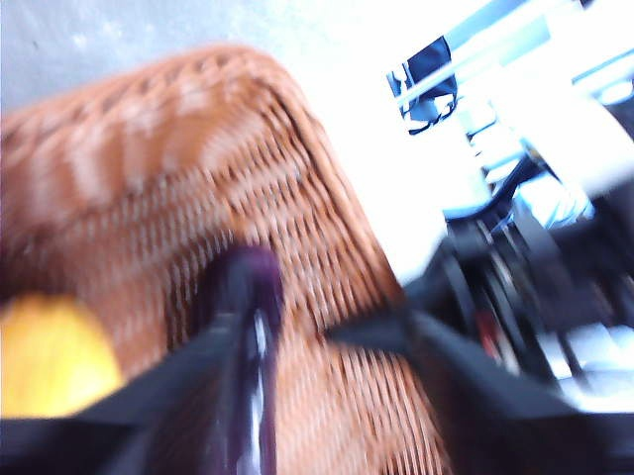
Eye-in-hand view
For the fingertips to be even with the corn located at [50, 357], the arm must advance 4 centimetres.
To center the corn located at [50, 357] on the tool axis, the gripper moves 11 centimetres to the left and 4 centimetres down.
